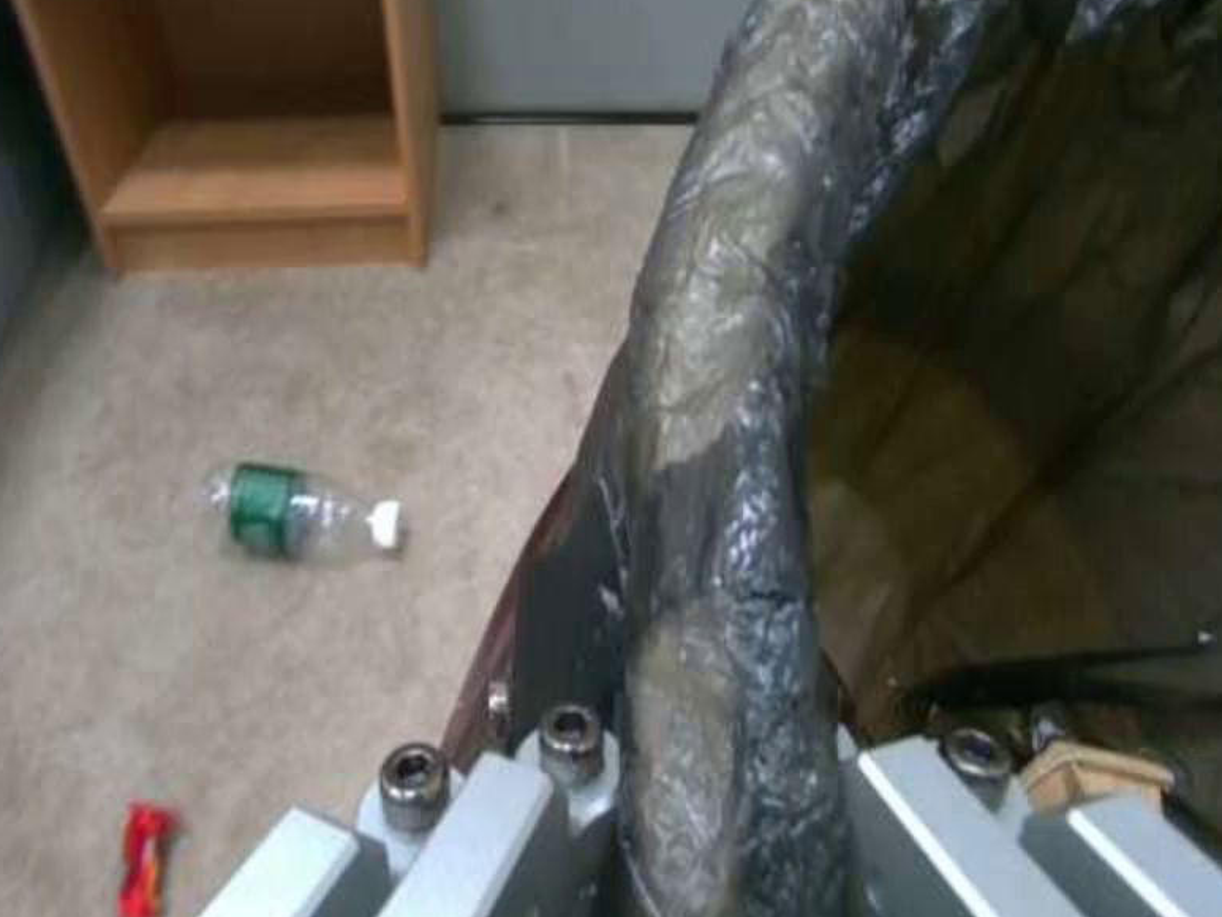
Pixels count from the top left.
Input: Does a 110 mm opening suffice to grasp the green label across its width? Reply YES or NO.
Output: YES
Input: The green label from the small red wrapper, distance?
Output: About 231 mm.
Input: Is it the small red wrapper or the green label that's farther from the camera?
Output: The green label is the more distant one.
